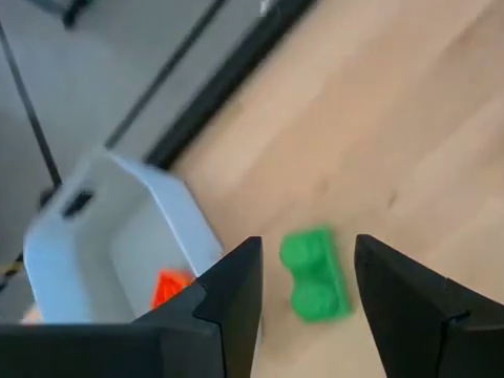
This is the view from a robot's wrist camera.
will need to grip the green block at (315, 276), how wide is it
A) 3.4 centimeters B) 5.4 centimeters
A
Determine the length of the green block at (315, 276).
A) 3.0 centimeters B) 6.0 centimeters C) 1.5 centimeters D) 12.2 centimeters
B
